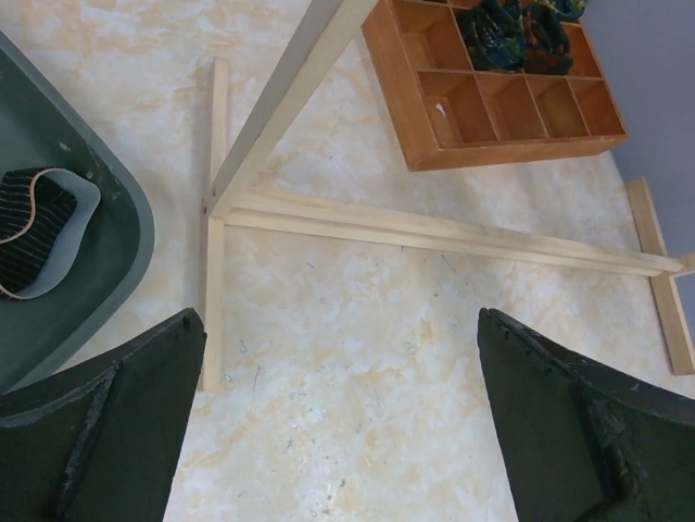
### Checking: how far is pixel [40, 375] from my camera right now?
Looks like 9 inches.

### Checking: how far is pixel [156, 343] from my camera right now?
Looks like 4 inches.

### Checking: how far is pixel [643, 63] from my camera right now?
Looks like 28 inches.

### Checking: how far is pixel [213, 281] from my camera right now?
Looks like 13 inches.

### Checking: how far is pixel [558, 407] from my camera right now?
Looks like 4 inches.

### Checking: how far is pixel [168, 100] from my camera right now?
Looks like 15 inches.

